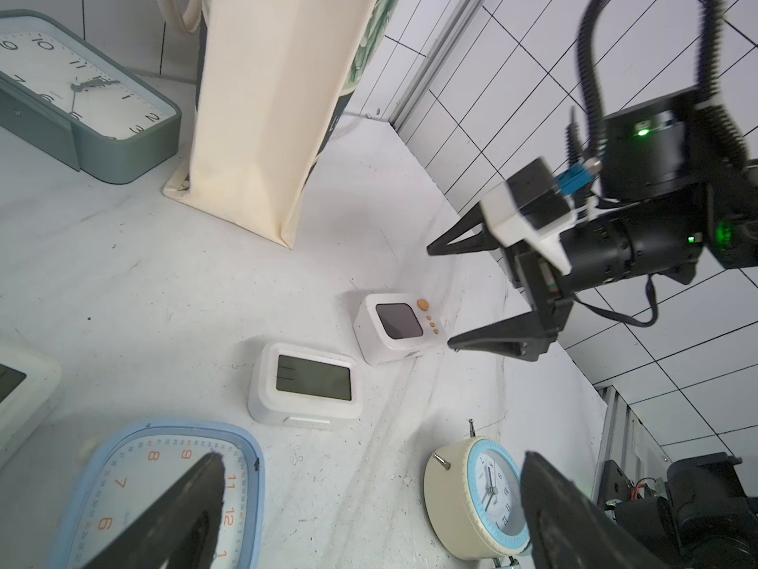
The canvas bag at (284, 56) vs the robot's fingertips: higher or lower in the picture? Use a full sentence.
The canvas bag at (284, 56) is higher in the picture.
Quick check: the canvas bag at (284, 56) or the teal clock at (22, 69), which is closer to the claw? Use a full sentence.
Of the canvas bag at (284, 56) and the teal clock at (22, 69), the one closer to the gripper's fingertips is the canvas bag.
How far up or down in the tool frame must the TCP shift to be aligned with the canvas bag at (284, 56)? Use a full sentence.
The gripper's vertical error to the canvas bag at (284, 56), expressed in its own frame, is 0.122 m up.
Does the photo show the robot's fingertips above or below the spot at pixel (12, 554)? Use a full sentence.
In the photo, the robot's fingertips are above the spot at pixel (12, 554).
